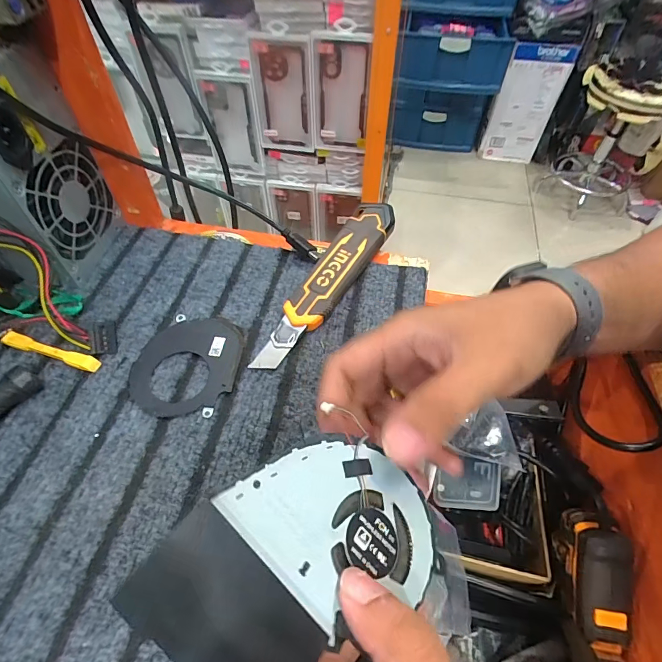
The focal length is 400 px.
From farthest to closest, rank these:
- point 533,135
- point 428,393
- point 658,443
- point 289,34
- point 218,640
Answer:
point 533,135, point 289,34, point 658,443, point 428,393, point 218,640

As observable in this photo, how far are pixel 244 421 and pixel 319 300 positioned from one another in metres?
0.106

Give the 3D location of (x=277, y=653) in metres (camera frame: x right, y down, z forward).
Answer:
(-0.017, 0.102, 0.125)

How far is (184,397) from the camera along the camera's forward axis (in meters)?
0.272

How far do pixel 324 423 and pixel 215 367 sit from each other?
0.115 metres

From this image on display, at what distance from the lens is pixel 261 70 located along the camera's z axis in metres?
0.675

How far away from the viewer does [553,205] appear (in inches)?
67.58

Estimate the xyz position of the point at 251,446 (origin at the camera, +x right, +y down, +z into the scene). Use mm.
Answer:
(-51, 73, 253)

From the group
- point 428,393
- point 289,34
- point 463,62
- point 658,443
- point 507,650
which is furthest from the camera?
point 463,62

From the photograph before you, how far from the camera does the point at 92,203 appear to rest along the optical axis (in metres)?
0.328

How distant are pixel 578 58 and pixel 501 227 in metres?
0.736

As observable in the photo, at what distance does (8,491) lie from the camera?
0.769ft

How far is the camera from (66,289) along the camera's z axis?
1.067 ft

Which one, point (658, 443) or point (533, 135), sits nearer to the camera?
point (658, 443)

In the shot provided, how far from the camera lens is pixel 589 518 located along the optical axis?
295 millimetres

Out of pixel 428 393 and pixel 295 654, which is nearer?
pixel 295 654

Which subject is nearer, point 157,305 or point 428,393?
point 428,393

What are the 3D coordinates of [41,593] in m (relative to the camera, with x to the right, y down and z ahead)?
(-0.150, 0.136, 0.205)

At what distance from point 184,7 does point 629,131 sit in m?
1.667

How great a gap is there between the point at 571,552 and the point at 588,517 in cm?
2.9

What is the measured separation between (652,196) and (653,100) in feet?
1.765

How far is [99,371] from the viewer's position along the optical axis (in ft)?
0.926

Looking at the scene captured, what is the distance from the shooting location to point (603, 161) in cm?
164.2
